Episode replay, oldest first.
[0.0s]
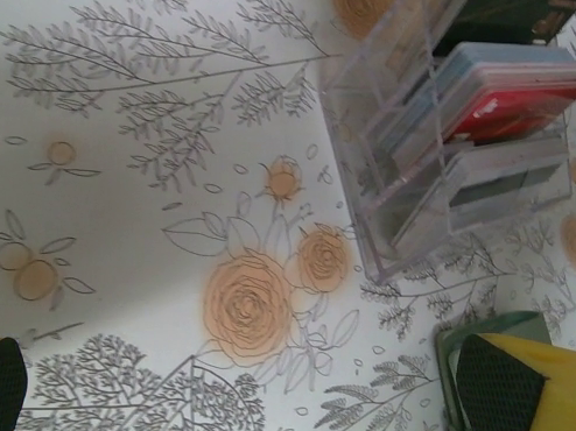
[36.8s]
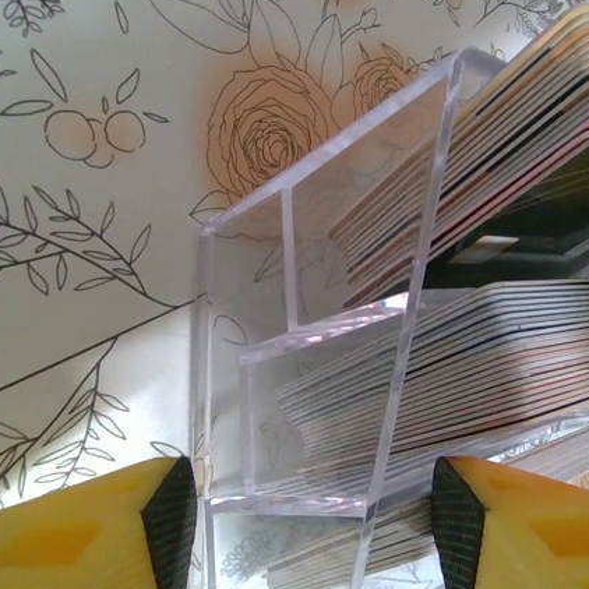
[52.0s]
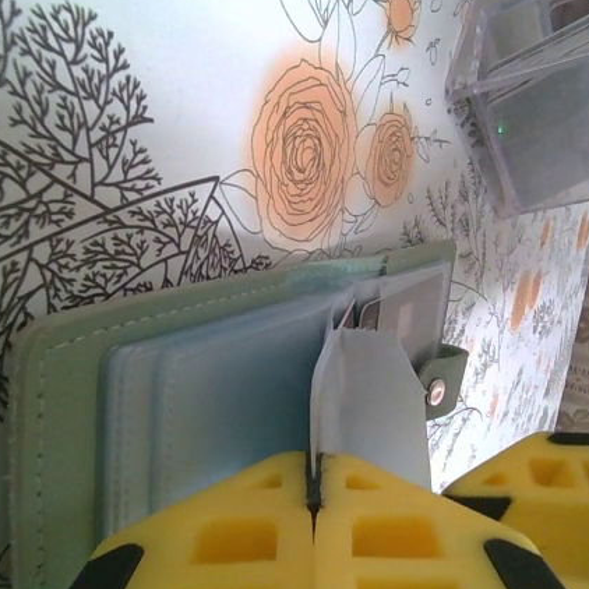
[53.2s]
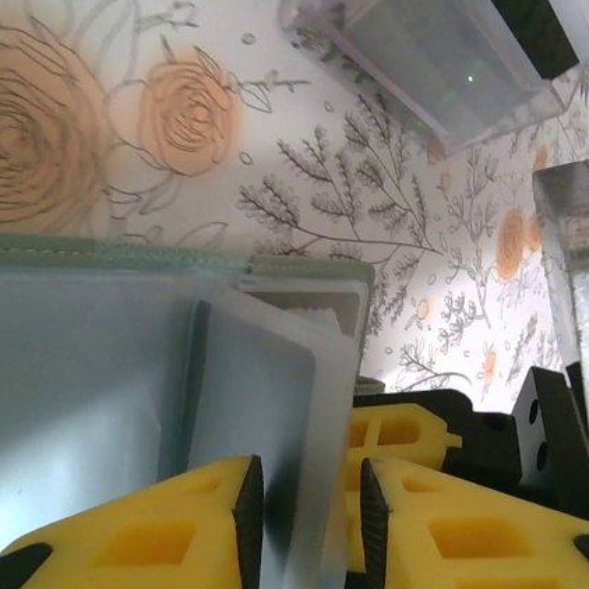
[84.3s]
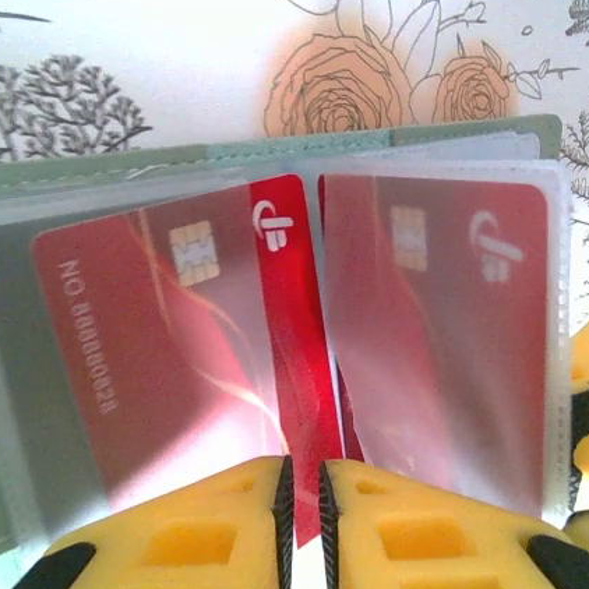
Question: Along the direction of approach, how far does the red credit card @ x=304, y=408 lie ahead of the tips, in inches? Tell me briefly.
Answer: Still 1.1 inches.

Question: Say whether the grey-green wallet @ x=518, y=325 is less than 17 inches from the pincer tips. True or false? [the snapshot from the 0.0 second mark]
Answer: True.

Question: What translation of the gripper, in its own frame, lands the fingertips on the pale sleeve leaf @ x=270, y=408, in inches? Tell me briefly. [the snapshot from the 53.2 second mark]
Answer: Go 0.3 inches to the left, 0.2 inches up and 0.5 inches forward.

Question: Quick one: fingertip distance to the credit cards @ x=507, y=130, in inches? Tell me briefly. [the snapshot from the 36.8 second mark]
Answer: I'd put it at 2.5 inches.

